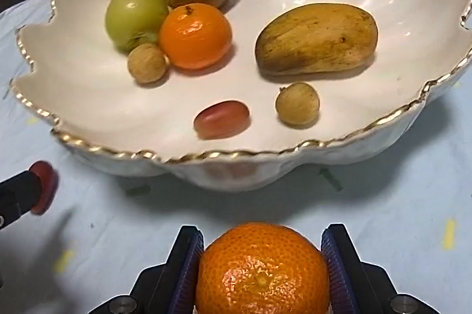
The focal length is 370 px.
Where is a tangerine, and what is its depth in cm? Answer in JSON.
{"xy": [194, 33], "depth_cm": 21.8}
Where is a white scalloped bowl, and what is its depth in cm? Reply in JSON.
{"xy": [130, 129], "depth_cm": 20.5}
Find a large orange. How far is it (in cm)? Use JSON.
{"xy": [263, 281], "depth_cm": 9.3}
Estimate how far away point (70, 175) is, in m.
0.202
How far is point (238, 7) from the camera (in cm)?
28.6
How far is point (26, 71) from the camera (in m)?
0.279
